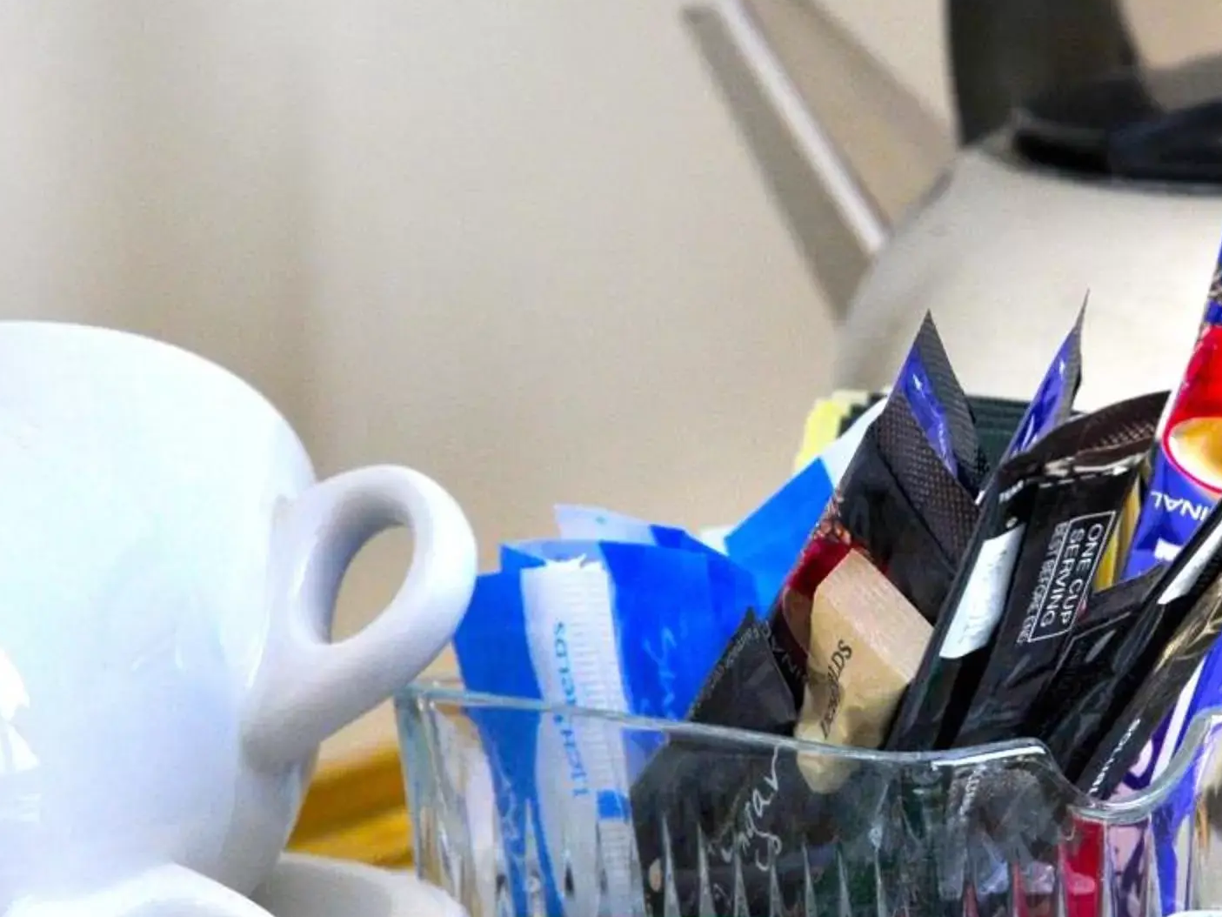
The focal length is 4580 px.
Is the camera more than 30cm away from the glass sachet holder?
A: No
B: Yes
B
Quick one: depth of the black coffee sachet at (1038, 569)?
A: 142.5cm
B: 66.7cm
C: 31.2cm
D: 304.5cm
B
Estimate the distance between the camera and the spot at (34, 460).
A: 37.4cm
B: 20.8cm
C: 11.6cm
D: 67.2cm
D
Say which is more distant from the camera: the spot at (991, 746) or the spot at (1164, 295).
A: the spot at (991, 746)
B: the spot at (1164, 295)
B
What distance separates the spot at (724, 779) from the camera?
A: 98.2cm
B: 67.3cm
B
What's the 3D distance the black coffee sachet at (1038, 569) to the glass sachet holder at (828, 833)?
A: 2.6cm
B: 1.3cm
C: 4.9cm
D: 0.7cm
C
